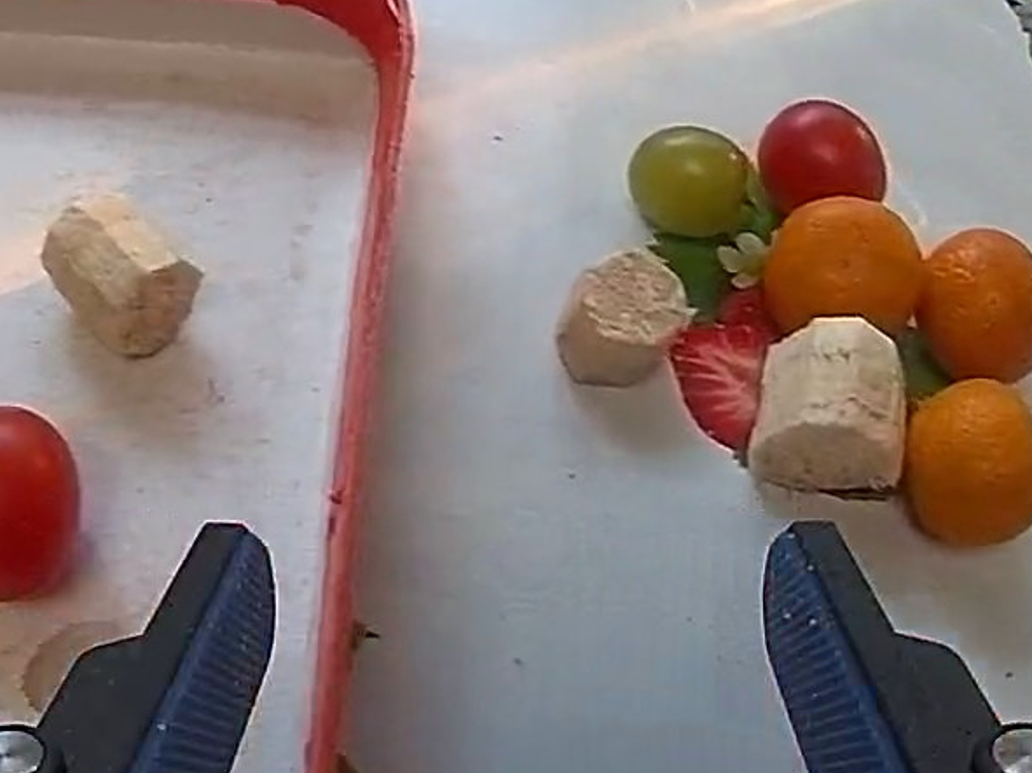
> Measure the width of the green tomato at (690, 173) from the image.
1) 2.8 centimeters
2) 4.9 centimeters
1)
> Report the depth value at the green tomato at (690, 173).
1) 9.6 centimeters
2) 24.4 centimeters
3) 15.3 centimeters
2)
